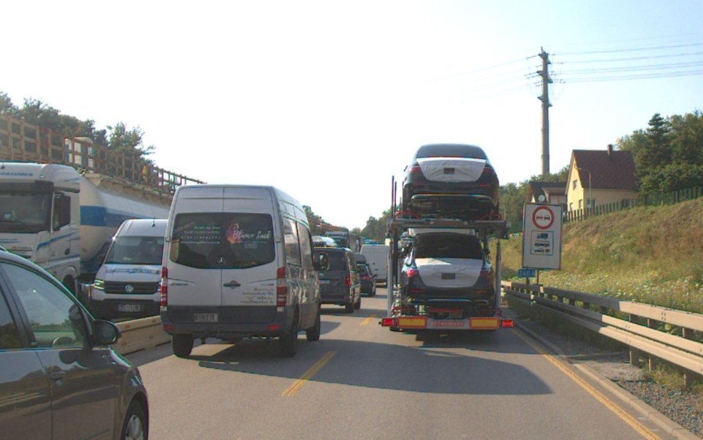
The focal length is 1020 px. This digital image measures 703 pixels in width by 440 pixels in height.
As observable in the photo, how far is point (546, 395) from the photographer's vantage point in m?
11.8

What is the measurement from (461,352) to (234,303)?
4428 mm

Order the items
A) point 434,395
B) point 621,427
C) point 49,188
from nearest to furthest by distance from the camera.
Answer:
point 621,427
point 434,395
point 49,188

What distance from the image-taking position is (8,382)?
487cm

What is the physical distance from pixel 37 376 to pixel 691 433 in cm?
576

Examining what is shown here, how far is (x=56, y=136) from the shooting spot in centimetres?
4373

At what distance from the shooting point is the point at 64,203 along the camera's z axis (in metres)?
25.3

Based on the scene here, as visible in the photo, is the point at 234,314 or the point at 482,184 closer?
the point at 234,314

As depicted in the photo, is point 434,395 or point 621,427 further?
point 434,395

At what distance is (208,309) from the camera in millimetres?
15259

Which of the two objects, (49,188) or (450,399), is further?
(49,188)

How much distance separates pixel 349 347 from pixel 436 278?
202 cm

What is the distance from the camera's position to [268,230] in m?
15.3

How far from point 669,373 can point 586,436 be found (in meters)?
5.13

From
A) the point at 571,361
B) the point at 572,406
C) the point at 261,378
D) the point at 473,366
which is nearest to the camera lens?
the point at 572,406

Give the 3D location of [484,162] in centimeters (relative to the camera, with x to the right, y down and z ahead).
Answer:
(247, -101, 1894)

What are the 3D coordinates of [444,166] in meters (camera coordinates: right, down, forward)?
(1.72, -0.95, 18.90)

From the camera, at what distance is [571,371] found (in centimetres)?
1430

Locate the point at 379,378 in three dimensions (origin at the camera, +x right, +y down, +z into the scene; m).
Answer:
(0.37, 2.01, 13.62)

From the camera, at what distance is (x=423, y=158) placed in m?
19.0

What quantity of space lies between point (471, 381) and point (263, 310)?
359 centimetres

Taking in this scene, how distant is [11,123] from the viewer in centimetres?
3922

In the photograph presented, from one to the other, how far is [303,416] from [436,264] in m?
8.97
